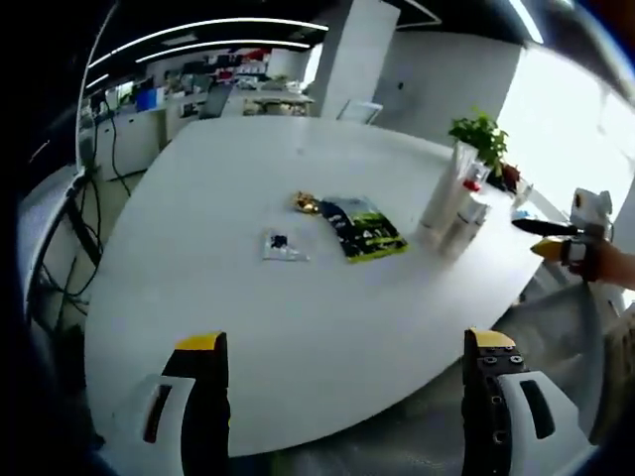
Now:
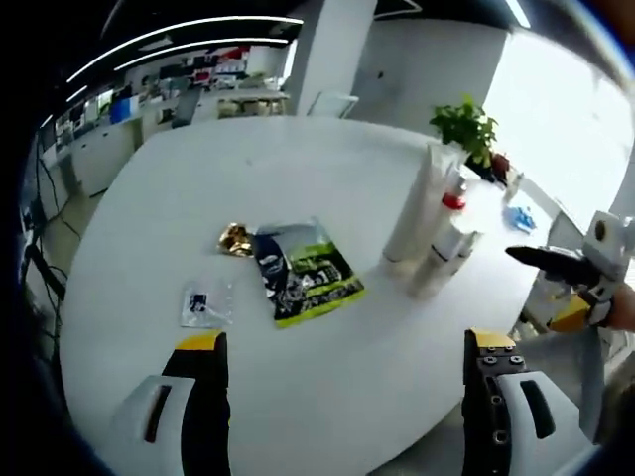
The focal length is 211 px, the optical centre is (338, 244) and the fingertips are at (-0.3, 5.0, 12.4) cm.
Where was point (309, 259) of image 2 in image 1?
[366, 221]
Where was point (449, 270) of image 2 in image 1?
[469, 234]
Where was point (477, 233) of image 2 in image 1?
[489, 206]
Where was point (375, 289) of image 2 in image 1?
[415, 245]
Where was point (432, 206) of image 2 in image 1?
[457, 184]
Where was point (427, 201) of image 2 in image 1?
[453, 181]
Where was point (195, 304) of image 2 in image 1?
[277, 243]
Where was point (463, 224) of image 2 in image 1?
[478, 199]
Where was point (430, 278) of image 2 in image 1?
[454, 240]
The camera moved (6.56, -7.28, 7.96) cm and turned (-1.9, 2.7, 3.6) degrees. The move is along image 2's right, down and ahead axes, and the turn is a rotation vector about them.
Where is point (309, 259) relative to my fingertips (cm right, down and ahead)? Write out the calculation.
Same point in image 1: (366, 221)
Lens distortion: small
Without the rotation = (366, 221) rotated by (1.9, -2.7, -3.6) degrees = (354, 213)
Disparity in y = 213 - 259 = -46 px
Pixels from centre = 213 - 244 = -31 px
Depth = (focal length * move down - pixels from centre * move ahead) / disparity = (211 * (-7.28) - (-31) * 7.96) / (-46) = (-1536.08 - (-246.76)) / (-46) = -1289.32 / (-46) = 28.0 cm
Right of the camera = (x - centre x) * depth / focal length = (309 - 338) * 28.0 / 211 = -3.8 cm
Down from the camera = (y - centre y) * depth / focal length = (259 - 244) * 28.0 / 211 = 2.0 cm
From the fingertips = (right, down, depth) - fingertips = (-3.8, 2.0, 28.0) - (-0.3, 5.0, 12.4) = (-3.5, -3.0, 15.6) cm
Would the fingertips close on that exact spot? no
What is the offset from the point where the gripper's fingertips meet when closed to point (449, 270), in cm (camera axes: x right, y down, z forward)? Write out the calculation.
Same point in image 1: (469, 234)
Lens distortion: too large to triangulate
Depth by eye: about 23.7 cm
Right of the camera: about 13.9 cm
Down from the camera: about 3.3 cm
From the fingertips = (right, down, depth) - fingertips = (13.9, 3.3, 23.7) - (-0.3, 5.0, 12.4) = (14.2, -1.7, 11.3) cm
Would the fingertips close on that exact spot? no
